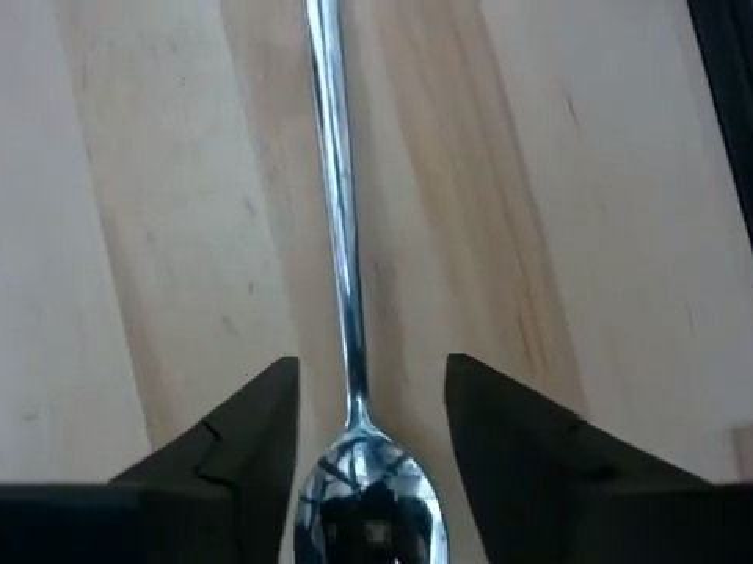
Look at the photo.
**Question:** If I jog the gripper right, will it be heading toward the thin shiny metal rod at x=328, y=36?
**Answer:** No.

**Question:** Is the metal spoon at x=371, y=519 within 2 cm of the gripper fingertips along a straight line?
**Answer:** No.

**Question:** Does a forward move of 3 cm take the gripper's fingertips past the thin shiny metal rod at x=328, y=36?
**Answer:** No.

